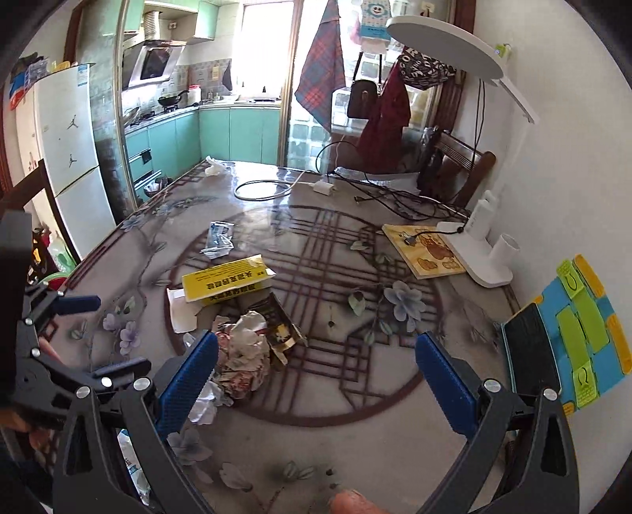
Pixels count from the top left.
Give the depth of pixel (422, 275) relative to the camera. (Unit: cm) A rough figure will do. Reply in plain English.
The camera sees pixel (422, 275) at a depth of 39 centimetres.
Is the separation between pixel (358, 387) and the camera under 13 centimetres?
nope
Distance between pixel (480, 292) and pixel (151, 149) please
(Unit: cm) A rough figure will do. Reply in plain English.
The direct distance between pixel (480, 292) and pixel (151, 149) works out to 253 centimetres.
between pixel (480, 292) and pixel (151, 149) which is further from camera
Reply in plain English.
Seen from the camera, of pixel (480, 292) and pixel (151, 149) the further one is pixel (151, 149).
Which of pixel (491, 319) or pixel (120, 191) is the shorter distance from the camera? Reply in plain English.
Out of pixel (491, 319) and pixel (120, 191), closest to the camera is pixel (491, 319).
